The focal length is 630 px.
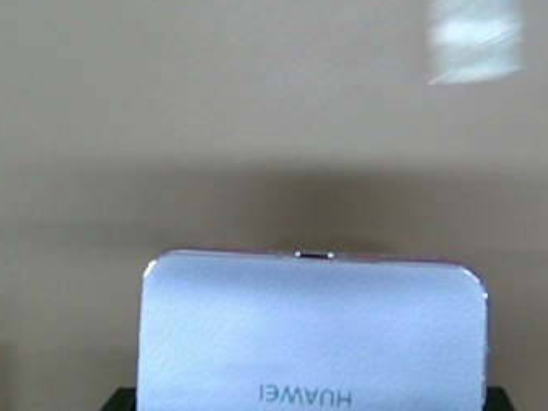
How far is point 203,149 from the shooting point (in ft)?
0.703

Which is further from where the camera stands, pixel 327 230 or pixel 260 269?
pixel 327 230

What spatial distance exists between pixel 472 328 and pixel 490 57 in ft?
0.343

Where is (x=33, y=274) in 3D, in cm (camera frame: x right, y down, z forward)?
(-8.2, 2.3, 23.0)

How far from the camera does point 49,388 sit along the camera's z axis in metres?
0.237

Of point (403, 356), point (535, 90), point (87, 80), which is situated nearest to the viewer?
point (403, 356)

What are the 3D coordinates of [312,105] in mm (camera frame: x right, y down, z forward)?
(13, -33, 207)

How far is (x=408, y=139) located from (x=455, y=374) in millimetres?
95

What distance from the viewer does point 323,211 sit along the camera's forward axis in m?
0.212

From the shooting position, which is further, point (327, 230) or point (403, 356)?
point (327, 230)

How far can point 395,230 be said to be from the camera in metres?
0.210

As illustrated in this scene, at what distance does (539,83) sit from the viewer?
195 mm

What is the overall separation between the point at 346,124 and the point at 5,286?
13.1cm

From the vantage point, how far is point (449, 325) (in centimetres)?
12.7

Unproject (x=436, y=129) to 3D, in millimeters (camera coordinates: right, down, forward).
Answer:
(53, -25, 202)

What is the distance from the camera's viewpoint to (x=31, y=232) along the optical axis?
0.747ft

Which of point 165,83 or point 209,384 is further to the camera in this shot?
point 165,83

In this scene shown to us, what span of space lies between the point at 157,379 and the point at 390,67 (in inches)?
4.72

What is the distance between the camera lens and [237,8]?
0.673 feet

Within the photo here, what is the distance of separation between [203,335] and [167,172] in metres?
0.093

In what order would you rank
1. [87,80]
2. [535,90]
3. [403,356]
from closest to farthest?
[403,356] < [535,90] < [87,80]

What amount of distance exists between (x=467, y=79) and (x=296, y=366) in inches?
4.52

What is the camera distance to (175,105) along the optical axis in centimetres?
21.3
